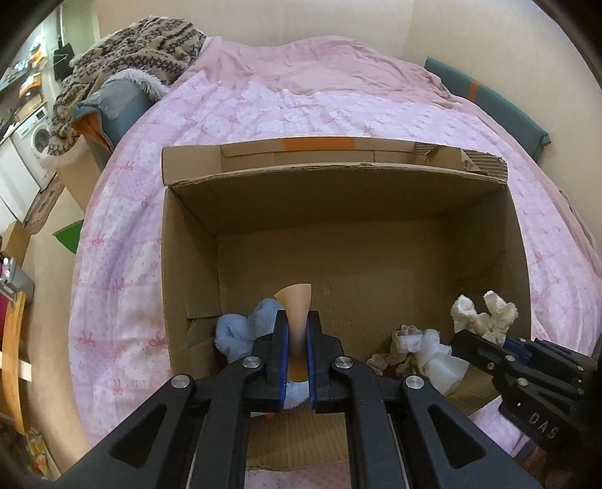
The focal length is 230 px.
The z-distance from the camera to the spot at pixel <311, 109> is 555 mm.
Of the spot at pixel <231, 176> and the spot at pixel <209, 315>, the lower depth value goes to the spot at pixel <231, 176>.
The depth of the large open cardboard box at <376, 196> is 174 mm.
As the crow flies, the large open cardboard box at <376, 196> to the spot at pixel <444, 294> is 148 mm.
Of the spot at pixel <296, 96> and the spot at pixel <333, 193>, the one in front from the camera's view is the spot at pixel <333, 193>.
